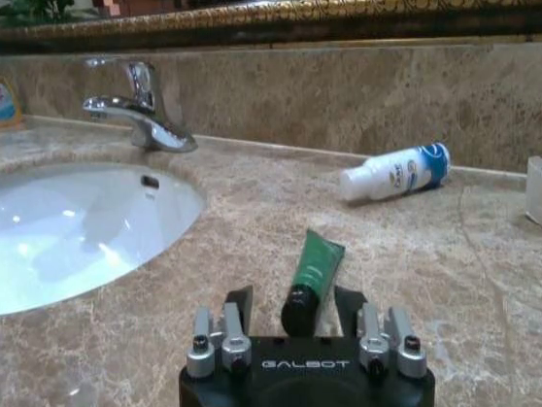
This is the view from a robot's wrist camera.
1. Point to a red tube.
This photo doesn't show any red tube.
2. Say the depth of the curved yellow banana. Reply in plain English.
I'd need a view that shows the curved yellow banana, and this one doesn't.
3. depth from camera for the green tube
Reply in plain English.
Measured from the camera, the green tube is 0.240 m away.
